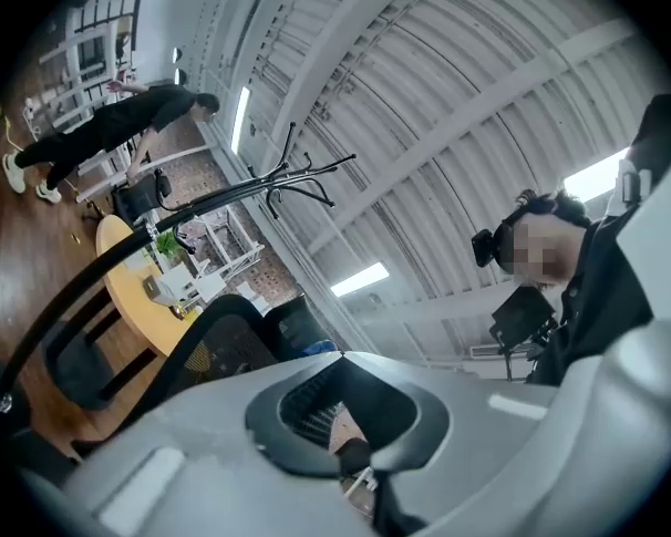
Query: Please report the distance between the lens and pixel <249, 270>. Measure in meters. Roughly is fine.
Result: 2.76 meters
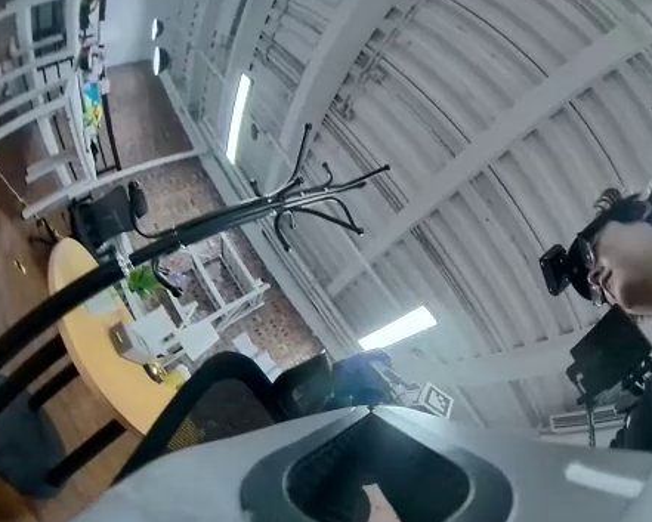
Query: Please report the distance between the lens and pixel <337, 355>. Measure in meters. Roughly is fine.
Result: 2.99 meters
